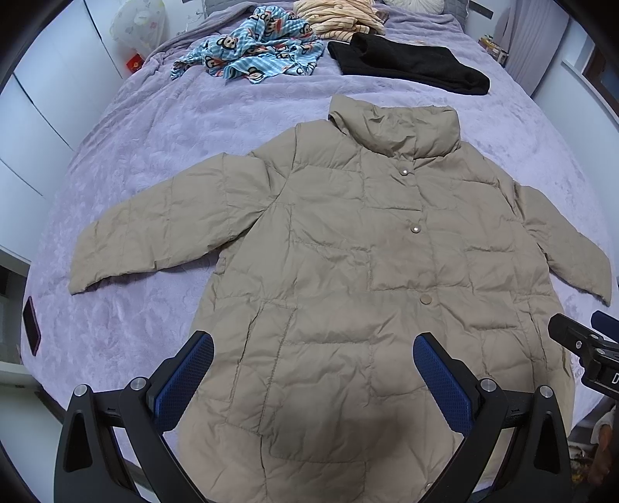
the beige quilted puffer jacket seen at 348,279 or the black folded garment seen at 409,69 farther away: black folded garment
the spot at pixel 413,331 or the purple bedspread seen at 174,128 farther away: purple bedspread seen at 174,128
the spot at pixel 113,241 or the spot at pixel 514,278 farther away: spot at pixel 113,241
the spot at pixel 257,334 or the spot at pixel 263,253 farther away: spot at pixel 263,253
the spot at pixel 151,122 or the spot at pixel 474,157 farther away: spot at pixel 151,122
